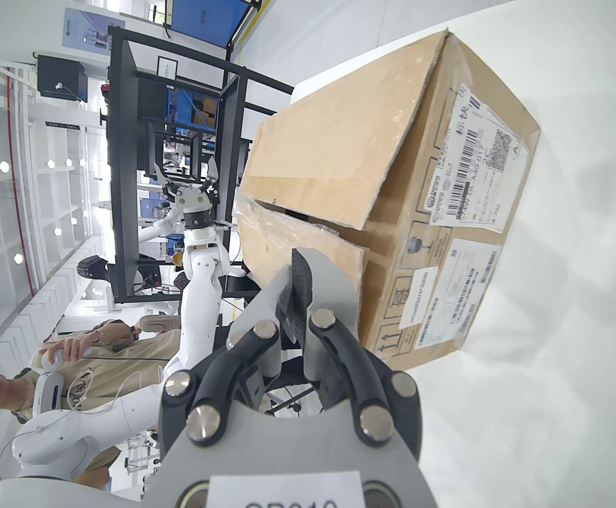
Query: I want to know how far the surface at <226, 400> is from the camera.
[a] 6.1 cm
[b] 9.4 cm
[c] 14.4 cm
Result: a
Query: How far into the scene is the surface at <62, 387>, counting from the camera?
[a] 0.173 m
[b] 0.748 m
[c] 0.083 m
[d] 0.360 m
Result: b
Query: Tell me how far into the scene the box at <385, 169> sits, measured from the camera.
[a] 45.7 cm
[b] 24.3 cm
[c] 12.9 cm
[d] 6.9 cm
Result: c
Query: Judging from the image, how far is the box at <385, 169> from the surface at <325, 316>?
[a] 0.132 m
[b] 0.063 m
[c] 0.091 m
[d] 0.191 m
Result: c
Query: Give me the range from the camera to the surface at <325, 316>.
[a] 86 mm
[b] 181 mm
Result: a
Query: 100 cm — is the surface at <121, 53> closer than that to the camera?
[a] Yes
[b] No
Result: a
